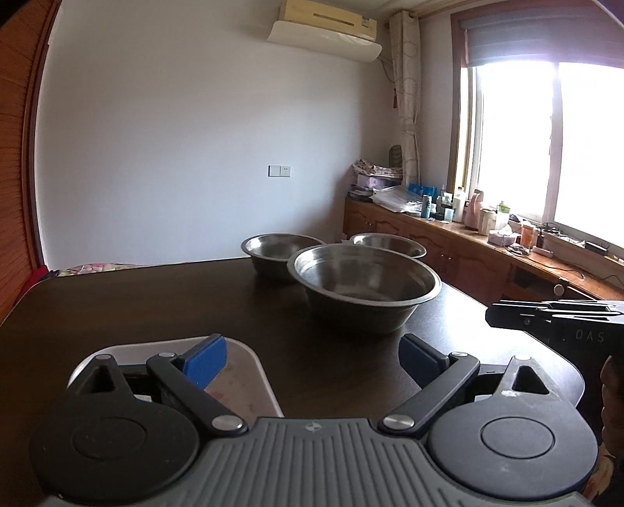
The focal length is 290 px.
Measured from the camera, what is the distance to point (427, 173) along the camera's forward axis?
6.153 feet

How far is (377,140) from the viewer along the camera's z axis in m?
2.15

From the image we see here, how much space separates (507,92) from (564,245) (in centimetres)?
104.4

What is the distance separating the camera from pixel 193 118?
161.2 centimetres

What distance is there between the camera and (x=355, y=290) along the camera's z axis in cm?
37.8

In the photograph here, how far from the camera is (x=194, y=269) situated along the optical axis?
0.42 m

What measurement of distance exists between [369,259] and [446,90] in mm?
1887

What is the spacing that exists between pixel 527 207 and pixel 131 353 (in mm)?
1884

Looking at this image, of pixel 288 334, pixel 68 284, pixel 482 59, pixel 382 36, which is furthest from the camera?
pixel 382 36

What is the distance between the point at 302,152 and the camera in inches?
78.34

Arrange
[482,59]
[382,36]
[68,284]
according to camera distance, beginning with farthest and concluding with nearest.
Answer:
[382,36]
[482,59]
[68,284]

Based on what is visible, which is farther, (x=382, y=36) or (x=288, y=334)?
(x=382, y=36)

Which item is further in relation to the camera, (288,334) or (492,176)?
(492,176)

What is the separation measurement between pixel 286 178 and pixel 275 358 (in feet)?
6.33

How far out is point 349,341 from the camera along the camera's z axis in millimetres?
292

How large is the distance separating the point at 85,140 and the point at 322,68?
1.77 m

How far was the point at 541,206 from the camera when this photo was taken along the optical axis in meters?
1.28

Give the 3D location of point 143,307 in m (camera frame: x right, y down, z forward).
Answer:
(-0.205, 0.043, 0.305)

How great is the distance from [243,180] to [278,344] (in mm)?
1842

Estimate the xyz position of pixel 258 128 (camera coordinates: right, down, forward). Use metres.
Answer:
(-0.391, -0.993, 1.809)

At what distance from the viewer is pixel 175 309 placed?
1.012 feet

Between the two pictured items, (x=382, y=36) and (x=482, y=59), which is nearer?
(x=482, y=59)

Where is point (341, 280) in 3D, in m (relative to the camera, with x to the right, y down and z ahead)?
(0.033, 0.011, 0.376)
